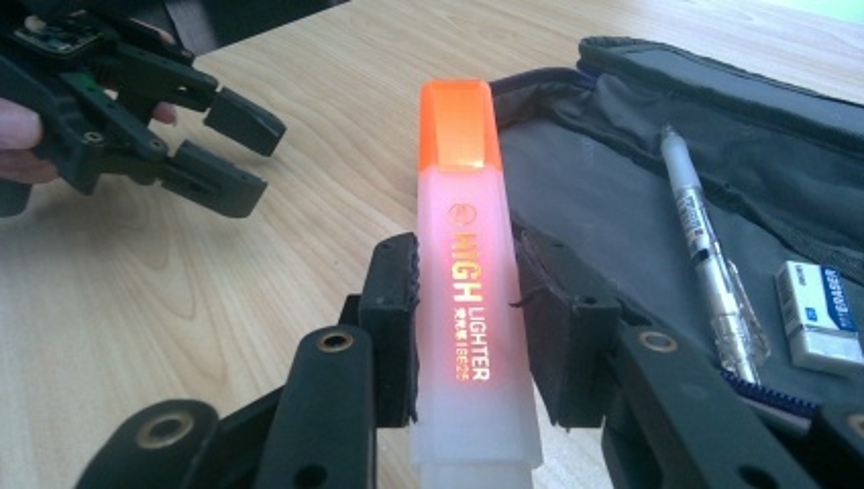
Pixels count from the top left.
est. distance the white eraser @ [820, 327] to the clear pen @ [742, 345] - 3.2 centimetres
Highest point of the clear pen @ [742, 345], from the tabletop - 2.5 centimetres
